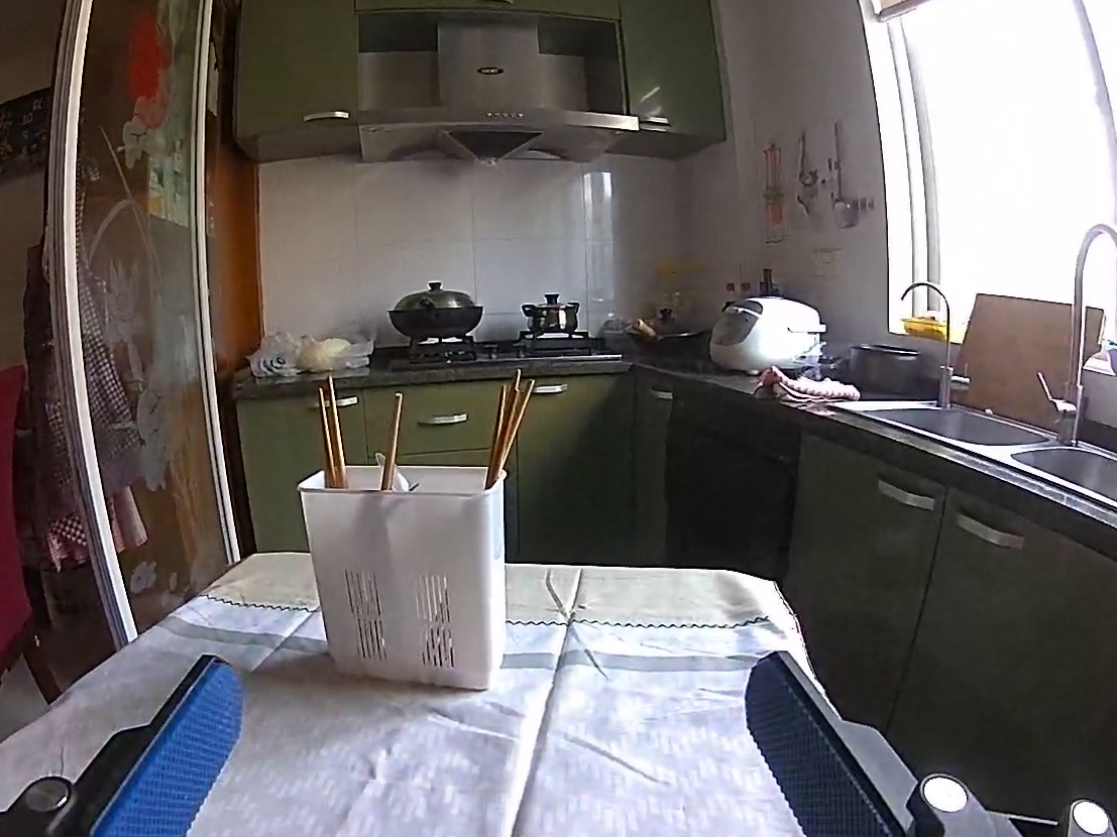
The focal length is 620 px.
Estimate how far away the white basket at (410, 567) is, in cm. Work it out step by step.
Real size ≈ 14.1 cm
Opposite edges: (316, 577), (505, 577)
Size in the image = 505 - 316 = 189 px
Distance = focal length · real size / size in the image = 620 · 14.1 / 189 = 46.3 cm
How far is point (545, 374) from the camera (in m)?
1.906
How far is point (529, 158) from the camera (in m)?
2.218
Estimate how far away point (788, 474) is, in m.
1.165
